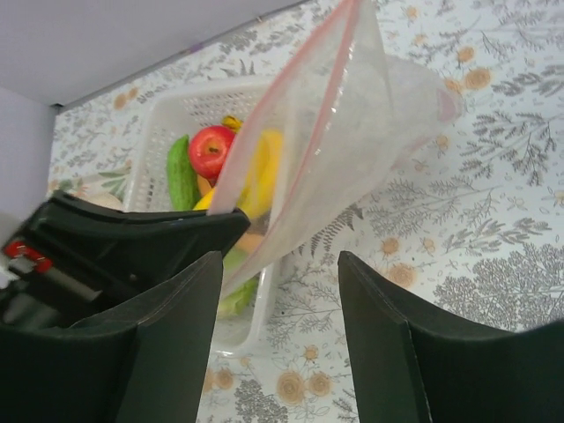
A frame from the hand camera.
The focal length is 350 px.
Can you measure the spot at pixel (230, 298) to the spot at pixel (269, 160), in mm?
roughly 187 mm

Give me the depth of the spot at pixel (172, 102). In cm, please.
roughly 52.7 cm

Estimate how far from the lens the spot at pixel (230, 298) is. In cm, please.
roughly 43.9 cm

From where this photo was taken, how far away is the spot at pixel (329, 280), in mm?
roughly 461 mm

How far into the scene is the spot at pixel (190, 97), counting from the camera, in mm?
roughly 508 mm

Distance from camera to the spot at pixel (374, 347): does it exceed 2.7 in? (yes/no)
yes

